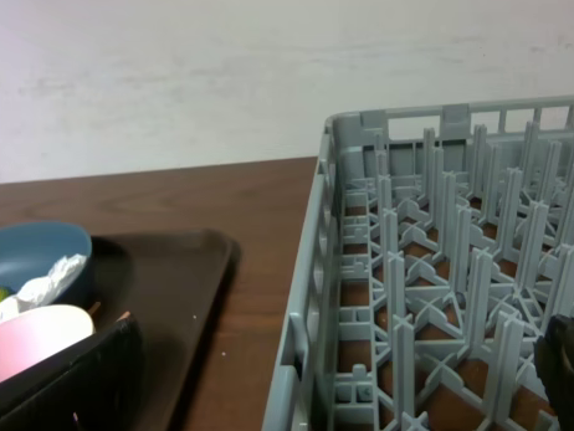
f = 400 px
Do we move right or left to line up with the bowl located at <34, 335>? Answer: Left.
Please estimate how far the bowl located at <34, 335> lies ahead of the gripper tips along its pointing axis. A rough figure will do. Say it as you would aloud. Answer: Eleven centimetres.
